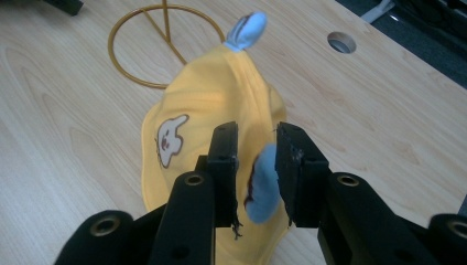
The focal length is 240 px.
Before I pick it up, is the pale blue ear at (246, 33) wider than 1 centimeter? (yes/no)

Yes.

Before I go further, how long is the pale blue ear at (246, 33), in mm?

36 millimeters.

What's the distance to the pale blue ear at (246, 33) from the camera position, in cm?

17.3 centimeters.

